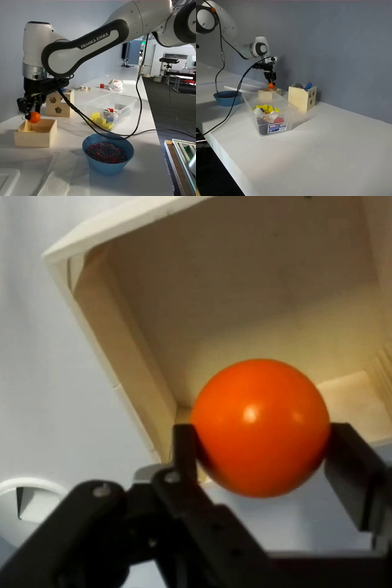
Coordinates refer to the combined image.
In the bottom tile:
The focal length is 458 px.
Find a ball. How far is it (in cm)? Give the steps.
Location: (259, 426)
Endpoints: (245, 360), (277, 496)
Size in pixels = √((277 - 245)² + (496 - 360)²) = 140 px
Actual size ≈ 4.9 cm
Depth = focal length × actual size / size in pixels = 458 × 4.9 / 140 = 16.0 cm
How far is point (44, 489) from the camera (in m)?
0.328
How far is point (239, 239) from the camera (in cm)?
22.2
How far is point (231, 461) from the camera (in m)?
0.155
